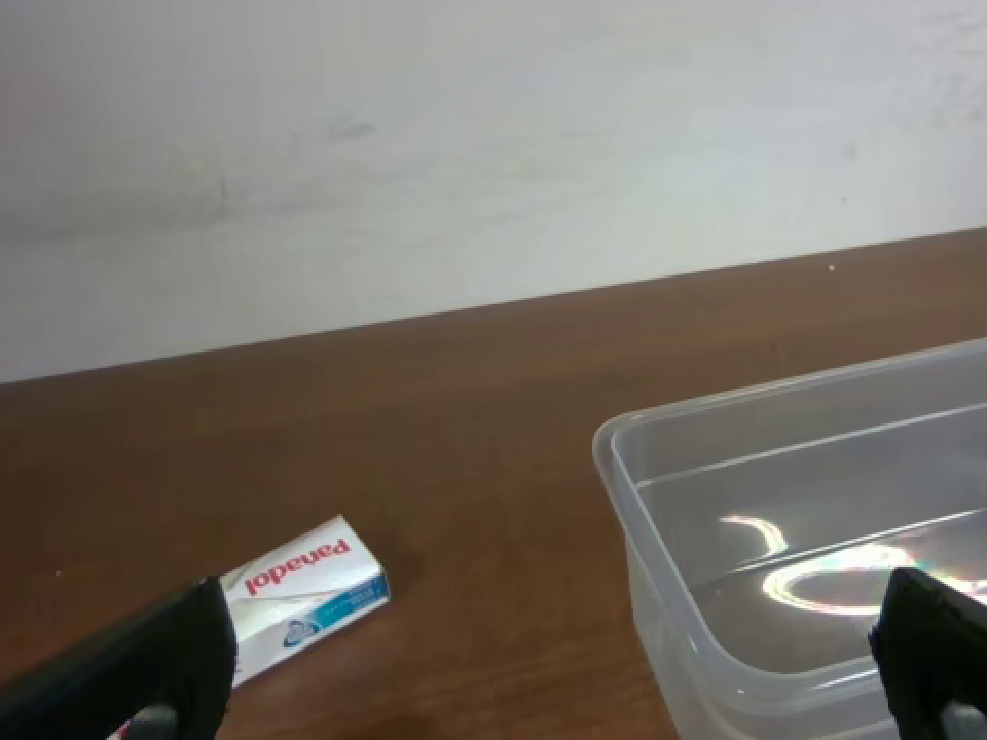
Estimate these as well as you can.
> tool tip to the container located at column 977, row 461, distance please
Use a full sentence.
The gap from the gripper tips to the container is around 30.4 centimetres.
